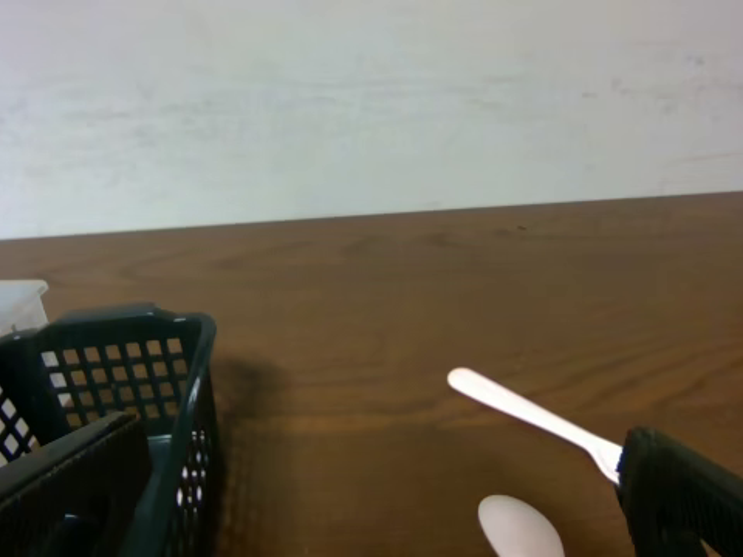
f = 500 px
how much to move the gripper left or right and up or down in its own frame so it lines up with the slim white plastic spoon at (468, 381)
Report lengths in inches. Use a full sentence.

The in-plane displacement from the gripper axis to the slim white plastic spoon at (468, 381) amounts to 2.4in right and 5.7in down.

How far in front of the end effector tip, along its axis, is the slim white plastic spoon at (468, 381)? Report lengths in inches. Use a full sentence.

For the fingertips to be even with the slim white plastic spoon at (468, 381), the arm must advance 8.7in.

